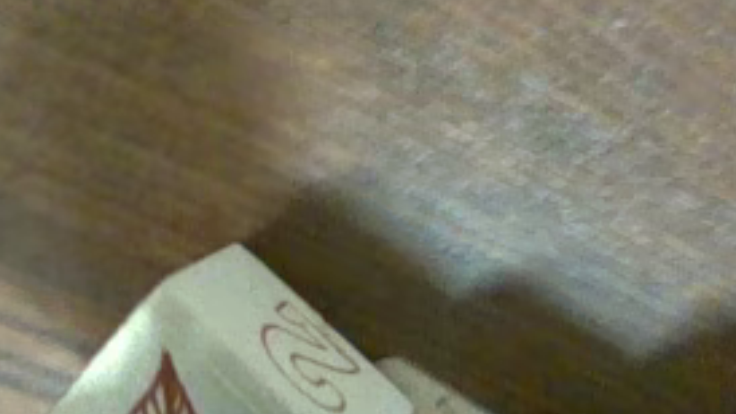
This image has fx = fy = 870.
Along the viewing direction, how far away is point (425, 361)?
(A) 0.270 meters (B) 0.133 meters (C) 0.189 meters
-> (B)
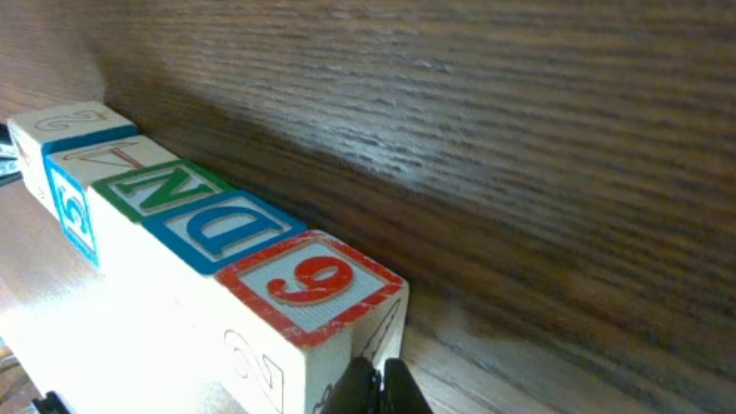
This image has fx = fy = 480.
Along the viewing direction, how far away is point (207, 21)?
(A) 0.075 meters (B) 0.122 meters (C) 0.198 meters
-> (B)
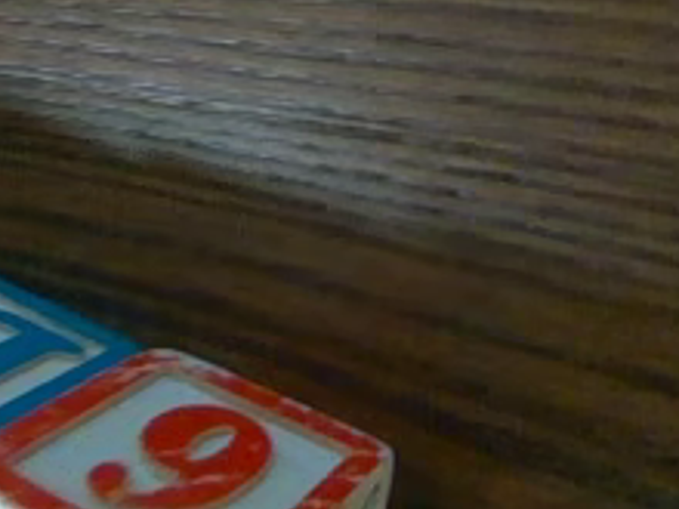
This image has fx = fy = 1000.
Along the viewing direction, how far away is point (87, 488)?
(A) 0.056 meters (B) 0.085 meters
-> (B)
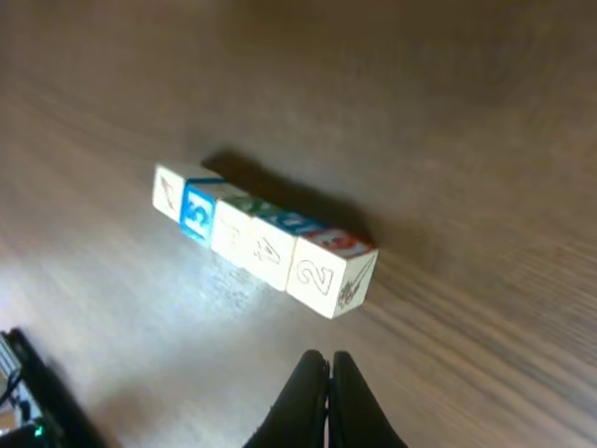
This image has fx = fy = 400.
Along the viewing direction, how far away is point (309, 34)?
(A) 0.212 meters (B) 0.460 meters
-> (A)
